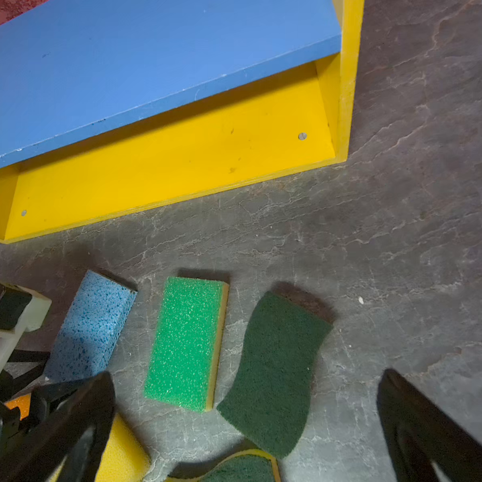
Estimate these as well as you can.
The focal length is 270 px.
[request] Turned upside down, would this picture show the light blue sponge on the gripper's right?
[reply] yes
[request] If a right-to-left scan line sweeps across the photo, does it pass the gripper before or after the light blue sponge?
[reply] before
[request] In a per-half count of items, which half's total, right or left, does the blue board at x=87, y=66 add to?
[reply] left
